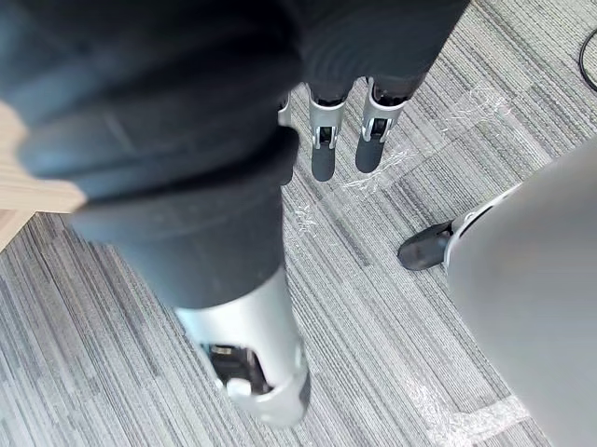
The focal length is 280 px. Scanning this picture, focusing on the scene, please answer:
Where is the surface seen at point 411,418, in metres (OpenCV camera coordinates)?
(0.243, 0.364, 0.560)

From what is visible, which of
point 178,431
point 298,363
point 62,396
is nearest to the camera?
point 298,363

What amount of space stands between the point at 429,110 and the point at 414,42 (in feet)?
1.850

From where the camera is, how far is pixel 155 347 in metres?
0.750

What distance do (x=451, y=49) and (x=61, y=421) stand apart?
4.855 feet

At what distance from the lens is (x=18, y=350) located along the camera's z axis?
99.7 cm

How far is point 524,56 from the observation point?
505 mm

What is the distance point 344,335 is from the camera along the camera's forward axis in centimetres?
59.6

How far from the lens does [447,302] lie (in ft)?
1.758

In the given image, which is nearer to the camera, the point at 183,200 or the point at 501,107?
the point at 183,200

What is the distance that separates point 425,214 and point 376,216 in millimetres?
91

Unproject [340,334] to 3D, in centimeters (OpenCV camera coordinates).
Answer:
(10.7, 21.1, 59.9)

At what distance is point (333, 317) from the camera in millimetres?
603

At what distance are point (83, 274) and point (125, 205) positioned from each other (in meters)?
1.000

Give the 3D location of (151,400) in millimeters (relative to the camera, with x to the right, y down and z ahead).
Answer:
(-369, 446, 764)

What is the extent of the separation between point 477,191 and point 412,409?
1.442 ft

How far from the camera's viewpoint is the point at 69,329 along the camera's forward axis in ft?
2.885

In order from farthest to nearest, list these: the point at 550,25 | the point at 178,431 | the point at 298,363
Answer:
the point at 178,431
the point at 550,25
the point at 298,363

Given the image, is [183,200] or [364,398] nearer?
[183,200]

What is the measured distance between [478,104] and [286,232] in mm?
443

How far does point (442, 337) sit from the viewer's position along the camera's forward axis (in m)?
0.540

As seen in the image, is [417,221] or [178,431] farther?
[178,431]

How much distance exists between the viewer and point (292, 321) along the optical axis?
0.215 feet
